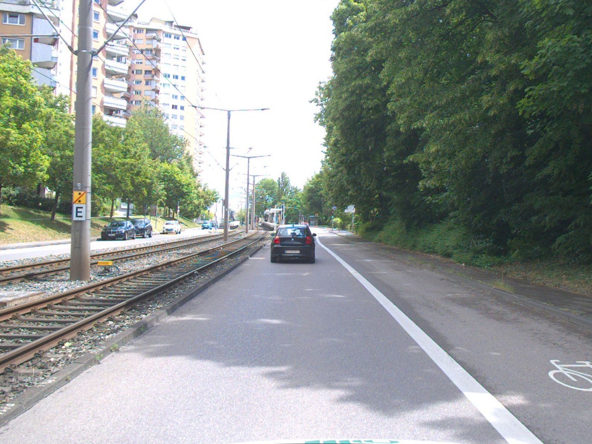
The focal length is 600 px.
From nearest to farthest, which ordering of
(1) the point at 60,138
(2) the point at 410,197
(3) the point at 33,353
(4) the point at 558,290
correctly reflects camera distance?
(3) the point at 33,353 < (4) the point at 558,290 < (2) the point at 410,197 < (1) the point at 60,138

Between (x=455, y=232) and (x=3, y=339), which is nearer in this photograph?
(x=3, y=339)

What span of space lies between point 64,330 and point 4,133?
1047 inches

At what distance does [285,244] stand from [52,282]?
9.10 meters

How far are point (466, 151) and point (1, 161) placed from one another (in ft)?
95.8

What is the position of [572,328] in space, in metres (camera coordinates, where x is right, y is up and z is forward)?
(4.13, -1.51, 8.78)

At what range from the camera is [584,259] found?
607 inches

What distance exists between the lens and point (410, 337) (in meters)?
7.91

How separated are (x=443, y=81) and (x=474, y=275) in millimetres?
6689

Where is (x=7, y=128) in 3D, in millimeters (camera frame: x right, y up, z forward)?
(-14584, 4502, 30892)

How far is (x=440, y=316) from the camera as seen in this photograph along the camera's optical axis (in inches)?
389

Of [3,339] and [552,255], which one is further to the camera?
[552,255]

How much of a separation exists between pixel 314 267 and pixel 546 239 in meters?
7.54

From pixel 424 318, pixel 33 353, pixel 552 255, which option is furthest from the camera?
pixel 552 255

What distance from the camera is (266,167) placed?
48322mm

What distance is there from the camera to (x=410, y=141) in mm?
33318

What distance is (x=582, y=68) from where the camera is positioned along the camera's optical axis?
10.7 metres

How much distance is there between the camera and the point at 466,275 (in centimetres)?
1639

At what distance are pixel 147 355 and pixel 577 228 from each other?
531 inches

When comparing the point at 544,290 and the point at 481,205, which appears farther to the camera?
the point at 481,205

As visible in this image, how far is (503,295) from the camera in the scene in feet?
41.8

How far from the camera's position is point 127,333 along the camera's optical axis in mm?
7783

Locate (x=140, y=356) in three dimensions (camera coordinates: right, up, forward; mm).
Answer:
(-1741, -1432, 6766)
